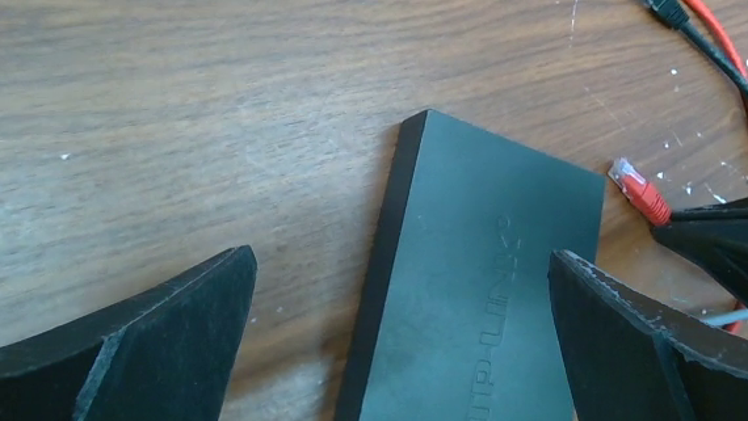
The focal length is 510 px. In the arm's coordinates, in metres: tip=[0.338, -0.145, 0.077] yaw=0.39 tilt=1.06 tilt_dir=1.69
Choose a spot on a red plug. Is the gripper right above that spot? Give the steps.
Red plug: at (637, 189)
Going straight down, the gripper lands at: (337, 260)
Error right in the image ≈ 0.160 m
Error up in the image ≈ 0.037 m
Image right, in the arm's axes = (cos(yaw), sin(yaw)) = (cos(0.39), sin(0.39)) = (0.925, 0.380)
Image up, in the arm's axes = (-sin(yaw), cos(yaw)) = (-0.380, 0.925)
Move = error right × image right + error up × image up = 0.160 × (0.925, 0.380) + 0.037 × (-0.380, 0.925) = (0.134, 0.095) m
New position = tip + move = (0.338, -0.145) + (0.134, 0.095) = (0.472, -0.050) m
Distance to move = √(0.134² + 0.095²) = 0.164 m
Lined up (within 0.02 m)? 0.164 ≥ 0.02, so no
